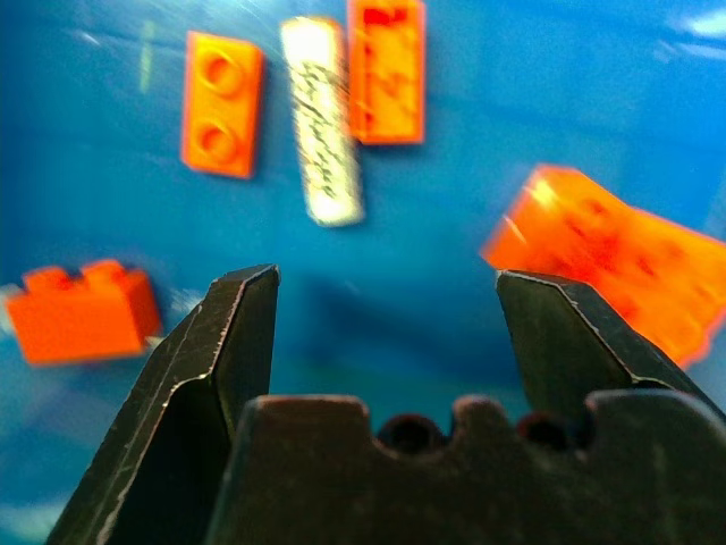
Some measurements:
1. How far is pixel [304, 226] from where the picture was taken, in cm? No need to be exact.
Roughly 13 centimetres.
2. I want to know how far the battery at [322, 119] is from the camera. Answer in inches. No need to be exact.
Depth: 4 inches.
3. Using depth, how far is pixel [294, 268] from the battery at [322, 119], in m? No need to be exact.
Around 0.04 metres.
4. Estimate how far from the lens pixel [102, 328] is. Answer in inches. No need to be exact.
Depth: 5 inches.
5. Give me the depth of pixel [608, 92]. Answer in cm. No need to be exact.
The depth is 13 centimetres.
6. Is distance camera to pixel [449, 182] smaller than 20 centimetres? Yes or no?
Yes
